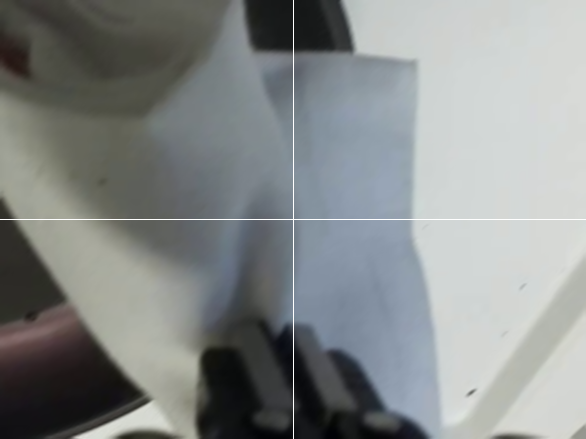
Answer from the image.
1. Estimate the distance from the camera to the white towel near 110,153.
approx. 15 cm
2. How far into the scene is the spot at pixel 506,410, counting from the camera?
approx. 70 cm
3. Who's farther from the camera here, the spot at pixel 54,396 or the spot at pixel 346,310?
the spot at pixel 54,396
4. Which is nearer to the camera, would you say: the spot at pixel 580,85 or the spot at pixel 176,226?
the spot at pixel 176,226
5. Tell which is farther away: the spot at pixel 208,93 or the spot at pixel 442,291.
the spot at pixel 442,291
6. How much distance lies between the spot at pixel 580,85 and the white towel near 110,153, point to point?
approx. 40 cm
